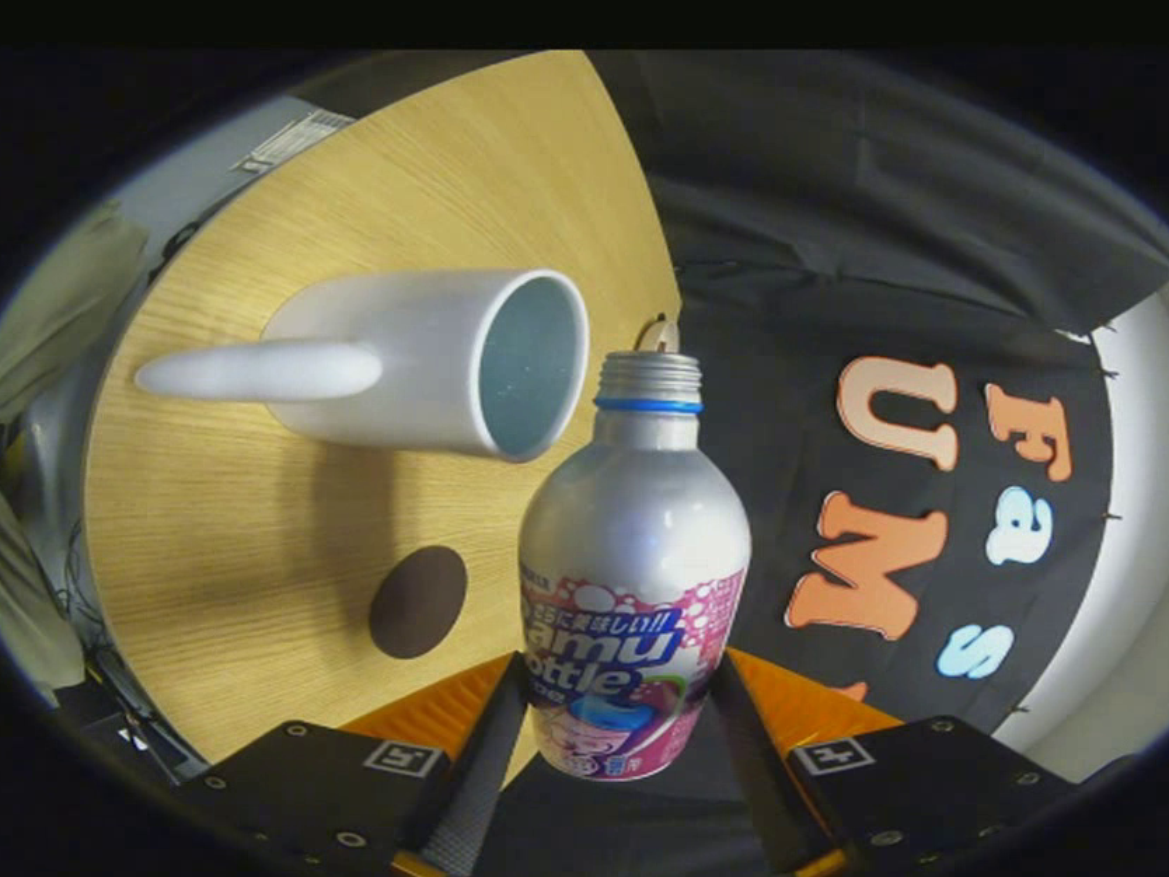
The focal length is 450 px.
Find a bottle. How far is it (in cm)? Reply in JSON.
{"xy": [635, 533], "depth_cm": 10.3}
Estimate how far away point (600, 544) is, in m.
0.104
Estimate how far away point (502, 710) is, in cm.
10.9
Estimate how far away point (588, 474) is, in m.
0.112
